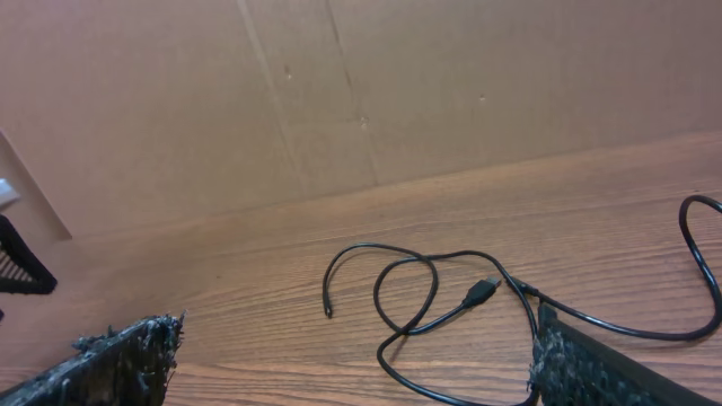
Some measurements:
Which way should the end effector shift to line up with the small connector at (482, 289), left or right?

Right

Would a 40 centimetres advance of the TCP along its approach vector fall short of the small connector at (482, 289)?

No

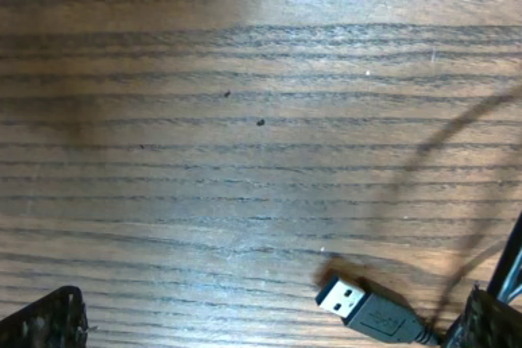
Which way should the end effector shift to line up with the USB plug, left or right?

Right

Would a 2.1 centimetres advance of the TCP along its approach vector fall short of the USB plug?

Yes

